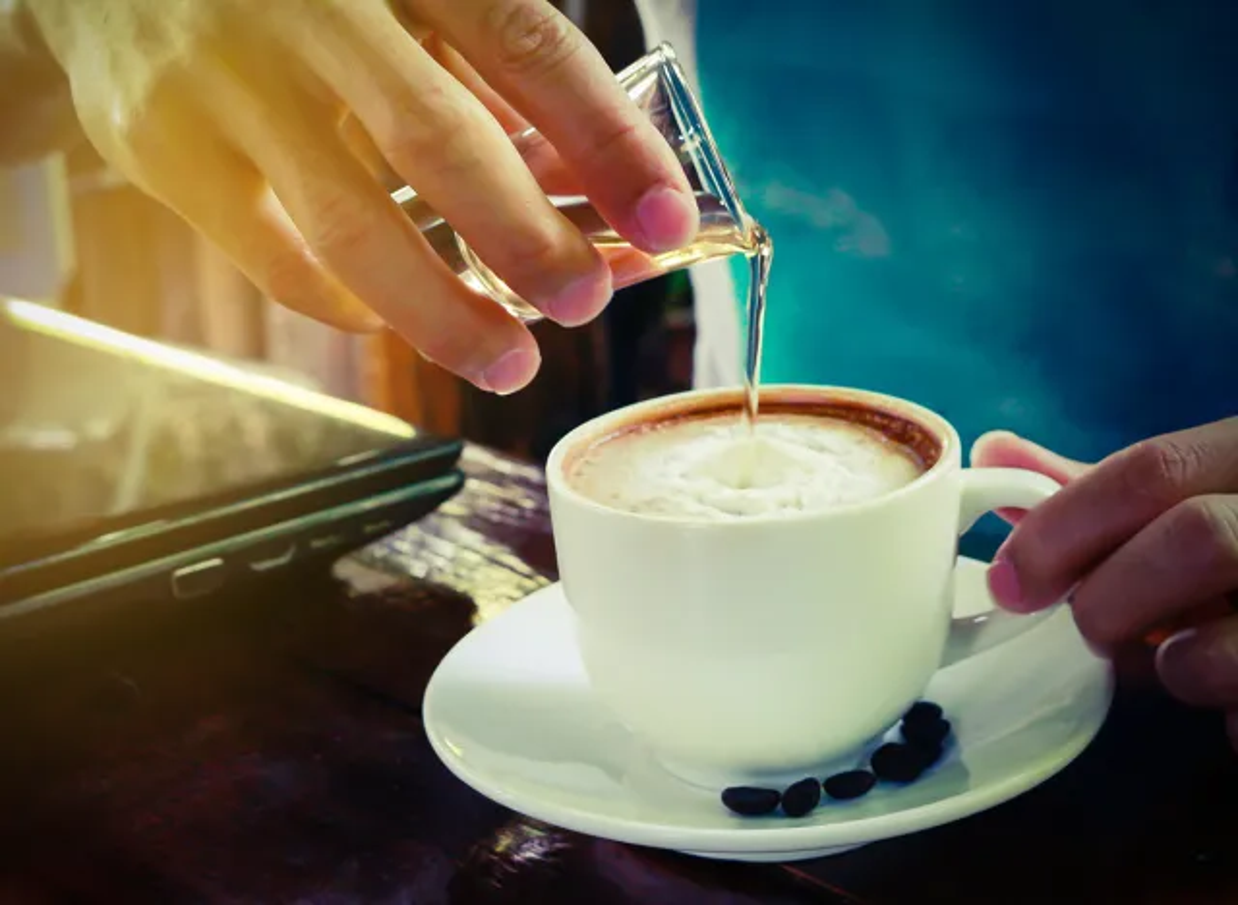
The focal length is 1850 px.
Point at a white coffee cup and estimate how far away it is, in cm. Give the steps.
Position in the image: (776, 600)
Opposite edges: (579, 642), (1055, 488)
Apparent size = √((1055 − 579)² + (642 − 488)²) = 500 px
Real size ≈ 10.3 cm
Distance from the camera = focal length × real size / apparent size = 1850 × 10.3 / 500 = 38.1 cm
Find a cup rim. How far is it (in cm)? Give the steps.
Position in the image: (774, 391)
Opposite edges: (546, 461), (960, 441)
Apparent size = √((960 − 546)² + (461 − 441)²) = 414 px
Real size ≈ 9.6 cm
Distance from the camera = focal length × real size / apparent size = 1850 × 9.6 / 414 = 42.9 cm
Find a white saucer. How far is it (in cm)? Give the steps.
Position in the image: (633, 799)
Opposite edges: (430, 741), (1097, 729)
Apparent size = √((1097 − 430)² + (741 − 729)²) = 667 px
Real size ≈ 14.5 cm
Distance from the camera = focal length × real size / apparent size = 1850 × 14.5 / 667 = 40.2 cm
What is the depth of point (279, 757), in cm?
42.8
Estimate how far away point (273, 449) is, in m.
0.521
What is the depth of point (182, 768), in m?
0.426
